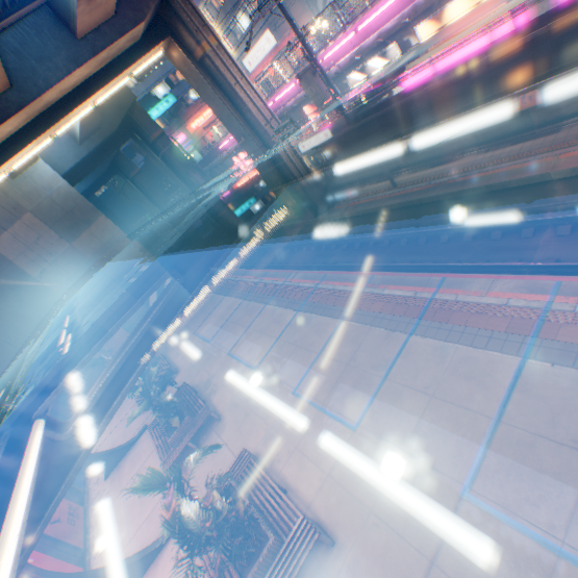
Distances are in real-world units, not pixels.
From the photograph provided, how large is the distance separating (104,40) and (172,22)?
404 centimetres

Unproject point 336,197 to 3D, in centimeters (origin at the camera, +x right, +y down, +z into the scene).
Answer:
(308, -597, 2170)

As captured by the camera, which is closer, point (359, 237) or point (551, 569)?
point (551, 569)

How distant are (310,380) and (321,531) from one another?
15.4 ft

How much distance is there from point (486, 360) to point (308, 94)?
12495 millimetres

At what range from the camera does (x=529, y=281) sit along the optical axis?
8914 mm

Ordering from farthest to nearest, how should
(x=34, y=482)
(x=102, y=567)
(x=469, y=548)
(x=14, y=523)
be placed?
(x=102, y=567) > (x=469, y=548) > (x=34, y=482) > (x=14, y=523)

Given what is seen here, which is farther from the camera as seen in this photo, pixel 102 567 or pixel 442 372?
pixel 102 567

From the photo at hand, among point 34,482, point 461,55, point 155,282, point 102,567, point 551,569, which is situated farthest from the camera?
point 461,55

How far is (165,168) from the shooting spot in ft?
99.1

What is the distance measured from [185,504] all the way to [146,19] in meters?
18.7

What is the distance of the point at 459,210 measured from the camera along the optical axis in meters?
14.2

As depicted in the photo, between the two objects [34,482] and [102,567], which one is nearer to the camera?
[34,482]

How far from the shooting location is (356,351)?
36.5 feet

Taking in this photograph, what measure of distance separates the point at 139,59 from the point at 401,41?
474 inches

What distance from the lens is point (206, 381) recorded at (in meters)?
16.2

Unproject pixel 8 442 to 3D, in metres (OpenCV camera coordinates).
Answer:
(-2.36, 1.29, 2.74)

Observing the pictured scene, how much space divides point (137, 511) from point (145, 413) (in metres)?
6.11

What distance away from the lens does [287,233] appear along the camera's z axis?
25.5 m

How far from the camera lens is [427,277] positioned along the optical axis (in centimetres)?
1143

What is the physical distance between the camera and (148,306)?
2404cm

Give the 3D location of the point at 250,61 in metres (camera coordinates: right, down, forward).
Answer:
(-4.30, -25.08, 36.16)

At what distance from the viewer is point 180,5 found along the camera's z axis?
50.7 ft
